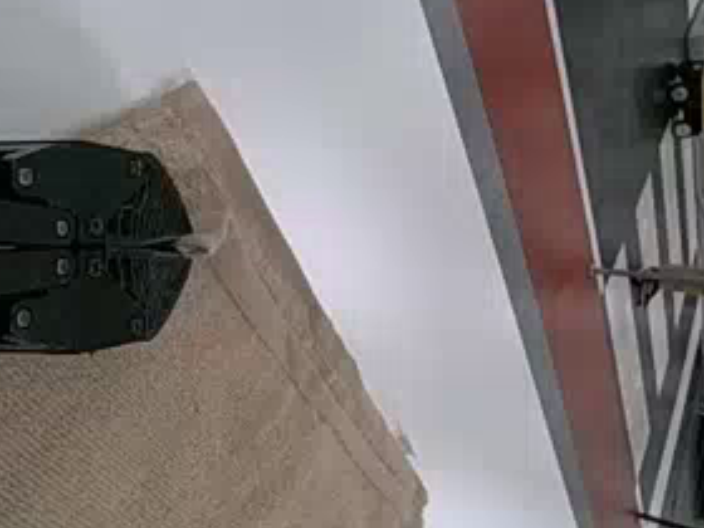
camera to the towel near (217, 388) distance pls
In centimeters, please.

25.7

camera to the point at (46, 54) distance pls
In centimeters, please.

19.3

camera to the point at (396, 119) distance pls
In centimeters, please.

34.6

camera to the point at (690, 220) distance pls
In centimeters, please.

576.7

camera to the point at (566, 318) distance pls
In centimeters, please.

309.5

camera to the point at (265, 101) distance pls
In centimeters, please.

26.7

